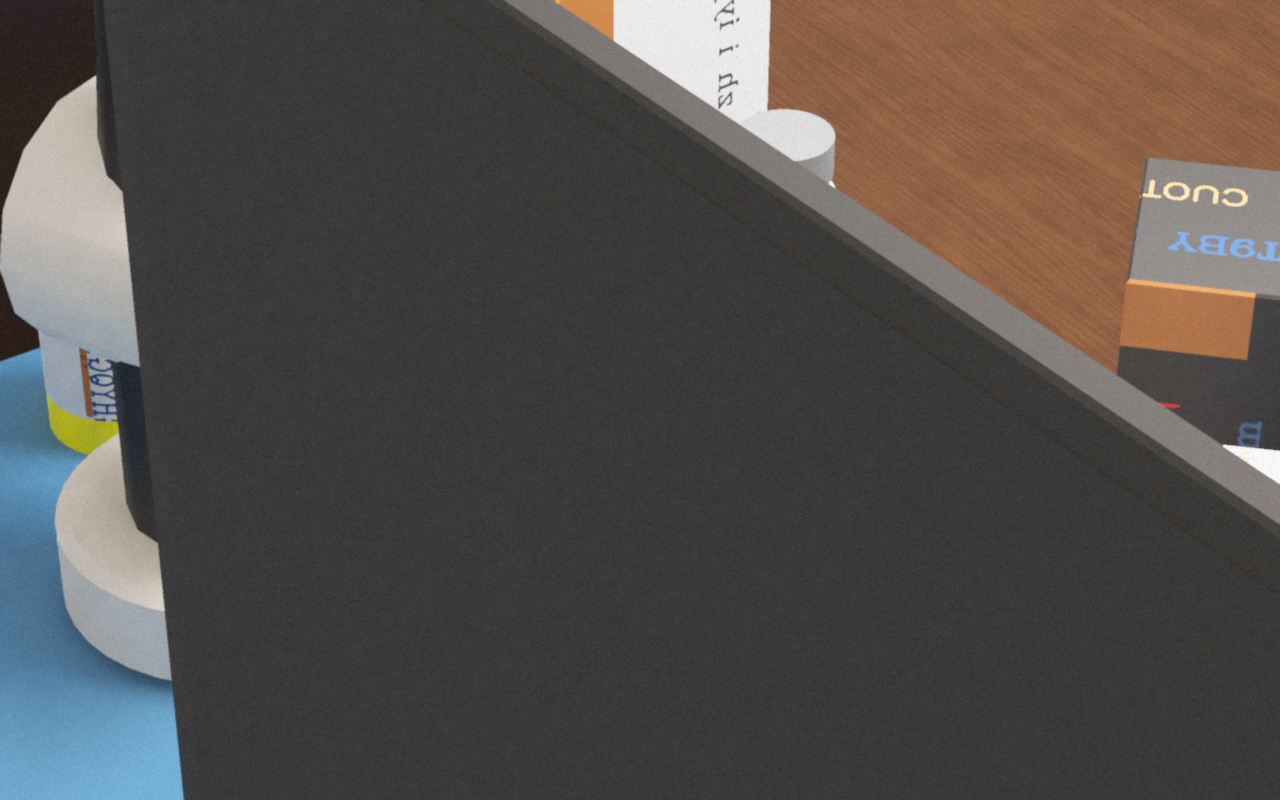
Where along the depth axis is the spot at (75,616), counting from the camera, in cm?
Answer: 106
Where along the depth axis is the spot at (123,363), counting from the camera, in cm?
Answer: 102
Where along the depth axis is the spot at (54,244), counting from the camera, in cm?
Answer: 99
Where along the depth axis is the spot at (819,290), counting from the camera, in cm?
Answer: 48
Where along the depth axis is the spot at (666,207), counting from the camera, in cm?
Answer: 51
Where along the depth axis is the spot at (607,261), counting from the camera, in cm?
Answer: 53
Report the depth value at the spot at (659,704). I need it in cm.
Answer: 57
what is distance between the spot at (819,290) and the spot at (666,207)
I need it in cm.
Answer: 4
